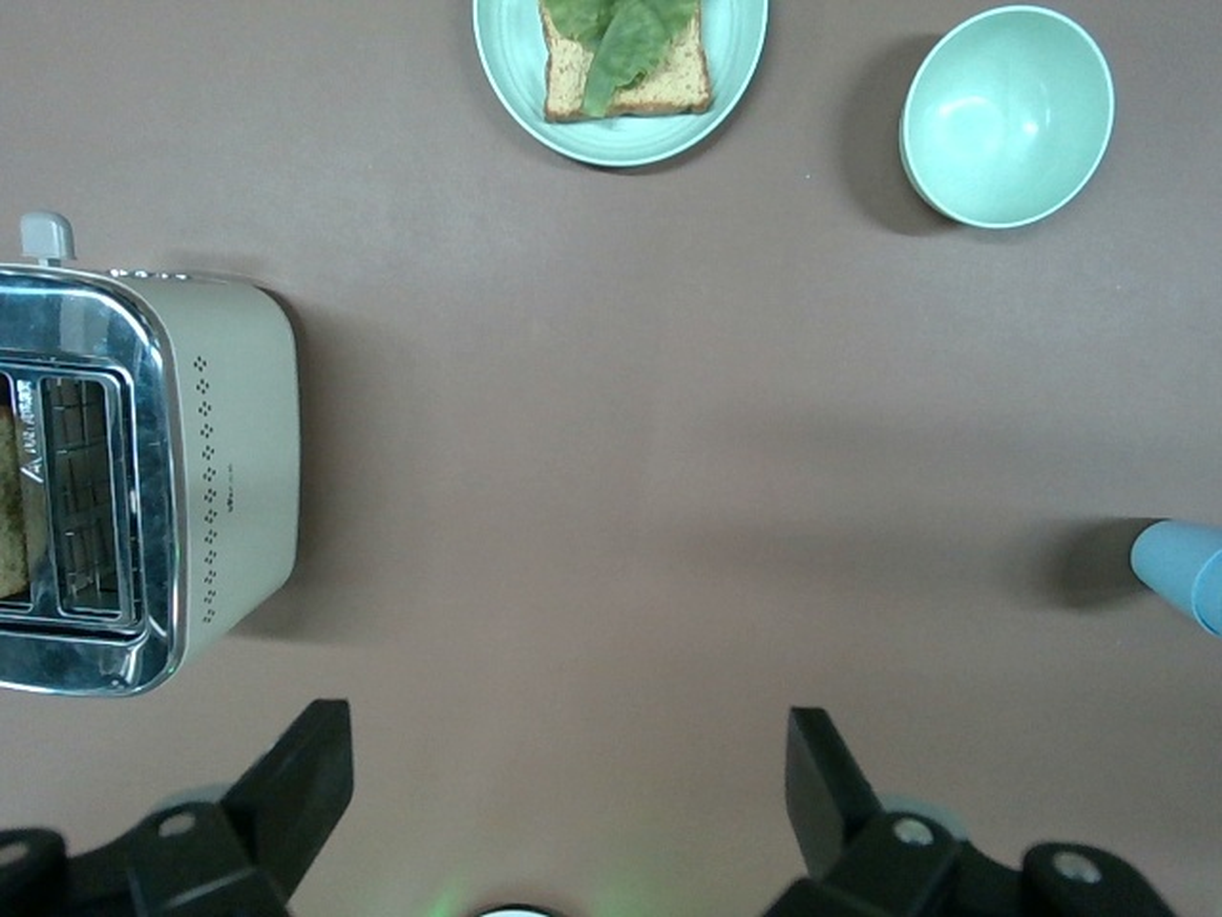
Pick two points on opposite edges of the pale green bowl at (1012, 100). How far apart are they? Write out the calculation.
Real size: about 13.4 cm
Edges: (923, 66), (1095, 169)
Apparent size = sqrt((1095 - 923)^2 + (169 - 66)^2) = 200 px
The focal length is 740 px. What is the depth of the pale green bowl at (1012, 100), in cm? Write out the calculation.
Depth = focal length * real size / apparent size = 740 * 13.4 / 200 = 49.6 cm
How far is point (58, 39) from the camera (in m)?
0.53
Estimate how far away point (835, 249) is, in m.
0.55
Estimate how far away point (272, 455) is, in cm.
52.5
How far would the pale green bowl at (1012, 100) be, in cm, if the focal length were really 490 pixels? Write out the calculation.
Depth = focal length * real size / apparent size = 490 * 13.4 / 200 = 32.8 cm
